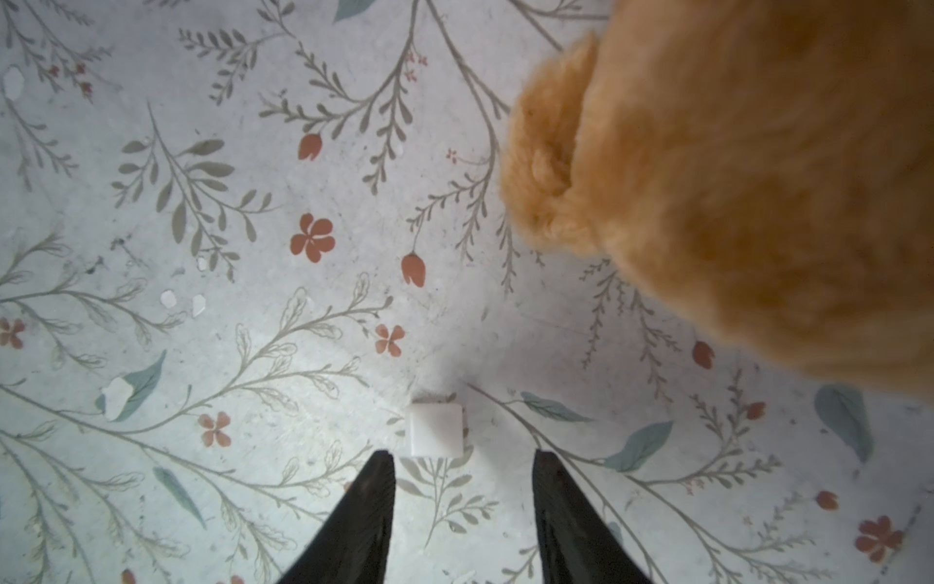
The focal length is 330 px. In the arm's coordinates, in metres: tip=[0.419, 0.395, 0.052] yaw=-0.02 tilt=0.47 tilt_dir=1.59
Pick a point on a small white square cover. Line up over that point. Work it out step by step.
Small white square cover: pixel (436, 429)
Where the gripper would land: (466, 429)
Error right in the image ≈ -0.011 m
Error up in the image ≈ 0.000 m
Image right, in the arm's axes = (cos(yaw), sin(yaw)) = (cos(-0.02), sin(-0.02)) = (1.000, -0.020)
Image up, in the arm's axes = (-sin(yaw), cos(yaw)) = (0.020, 1.000)
Move = error right * image right + error up * image up = -0.011 * (1.000, -0.020) + 0.000 * (0.020, 1.000) = (-0.011, 0.000) m
Goal = tip + move = (0.419, 0.395) + (-0.011, 0.000) = (0.408, 0.395) m
Distance to move = sqrt((-0.011)^2 + 0.000^2) = 0.011 m
Lined up already (within 0.02 m)? 0.011 < 0.02, so yes
